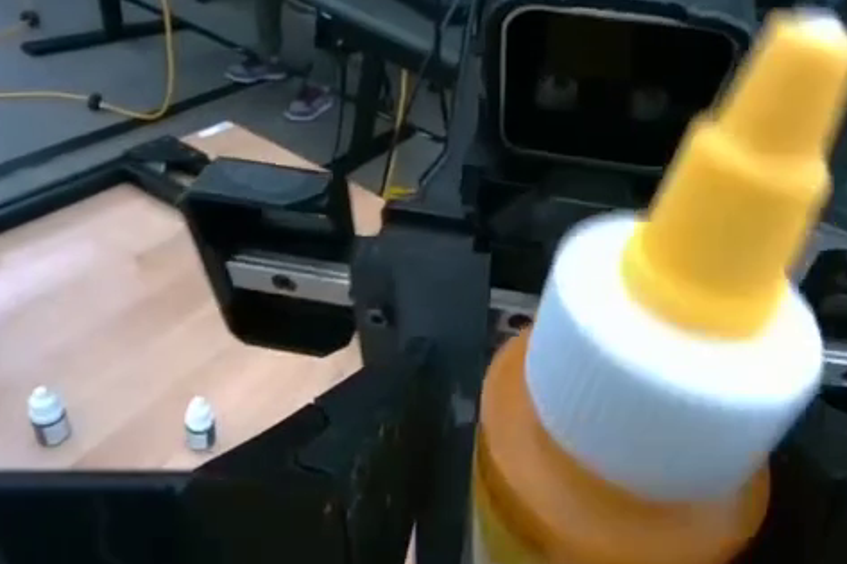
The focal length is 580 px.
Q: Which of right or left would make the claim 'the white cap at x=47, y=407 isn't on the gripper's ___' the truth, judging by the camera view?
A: right
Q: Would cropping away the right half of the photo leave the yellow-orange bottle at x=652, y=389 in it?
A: no
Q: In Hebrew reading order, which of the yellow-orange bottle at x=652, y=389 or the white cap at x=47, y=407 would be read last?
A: the white cap
